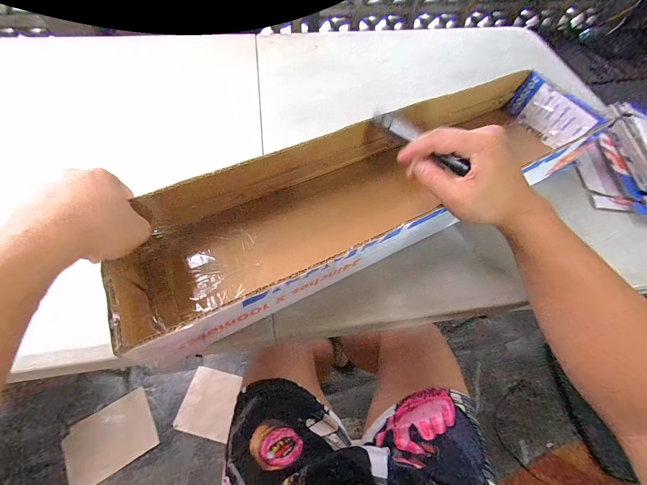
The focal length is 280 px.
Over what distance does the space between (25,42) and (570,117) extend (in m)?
0.947

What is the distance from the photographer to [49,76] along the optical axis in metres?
0.553

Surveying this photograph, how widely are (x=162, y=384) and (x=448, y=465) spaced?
91.2 centimetres

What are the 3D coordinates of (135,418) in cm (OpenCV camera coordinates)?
(-59.5, 55.6, 89.6)

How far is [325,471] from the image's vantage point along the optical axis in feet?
1.210

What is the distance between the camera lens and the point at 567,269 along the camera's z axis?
0.855ft

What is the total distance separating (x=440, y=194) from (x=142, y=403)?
43.47 inches

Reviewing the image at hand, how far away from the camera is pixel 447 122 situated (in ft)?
1.436

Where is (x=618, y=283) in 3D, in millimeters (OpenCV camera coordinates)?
(259, 36, 249)

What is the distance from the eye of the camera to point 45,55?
1.806 ft

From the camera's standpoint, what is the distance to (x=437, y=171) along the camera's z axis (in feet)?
0.887

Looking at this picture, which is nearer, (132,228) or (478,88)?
(132,228)

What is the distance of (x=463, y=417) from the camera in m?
0.432

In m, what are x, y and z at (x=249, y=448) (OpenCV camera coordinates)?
(-0.102, 0.282, 0.389)

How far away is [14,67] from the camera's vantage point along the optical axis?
0.527 meters

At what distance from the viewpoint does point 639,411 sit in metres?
0.237

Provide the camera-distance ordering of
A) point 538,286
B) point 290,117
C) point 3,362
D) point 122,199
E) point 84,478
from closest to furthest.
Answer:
point 3,362, point 122,199, point 538,286, point 290,117, point 84,478

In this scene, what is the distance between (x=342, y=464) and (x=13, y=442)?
1095 millimetres

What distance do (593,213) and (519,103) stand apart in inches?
8.00

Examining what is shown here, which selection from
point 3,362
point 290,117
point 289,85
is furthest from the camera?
point 289,85

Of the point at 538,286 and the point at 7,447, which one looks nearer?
the point at 538,286

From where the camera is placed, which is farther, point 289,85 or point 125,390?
point 125,390

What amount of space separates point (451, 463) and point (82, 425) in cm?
105.8
